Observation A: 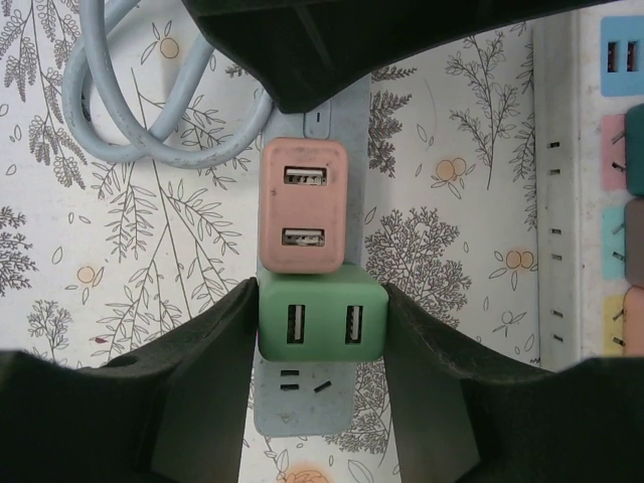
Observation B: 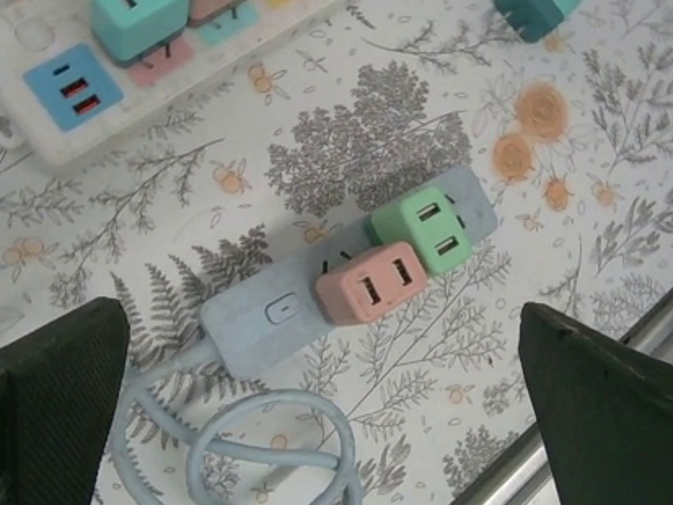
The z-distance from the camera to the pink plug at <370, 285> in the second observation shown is 28.9 cm.
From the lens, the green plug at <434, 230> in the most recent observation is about 30.0 cm away.
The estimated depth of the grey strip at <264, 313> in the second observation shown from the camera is 31.6 cm.
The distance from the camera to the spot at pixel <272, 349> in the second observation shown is 31.5 cm.
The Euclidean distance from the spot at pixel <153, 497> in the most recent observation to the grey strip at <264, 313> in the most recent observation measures 9.9 cm.
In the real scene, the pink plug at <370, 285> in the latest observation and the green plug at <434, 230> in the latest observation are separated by 4.1 cm, point to point.
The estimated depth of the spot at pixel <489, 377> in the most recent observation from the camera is 38.4 cm.
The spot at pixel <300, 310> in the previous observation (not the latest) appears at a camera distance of 11.8 cm.
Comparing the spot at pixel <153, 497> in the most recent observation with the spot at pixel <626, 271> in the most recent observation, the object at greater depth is the spot at pixel <626, 271> in the most recent observation.
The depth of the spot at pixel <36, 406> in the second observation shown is 10.3 cm.
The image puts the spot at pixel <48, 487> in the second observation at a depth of 10.7 cm.
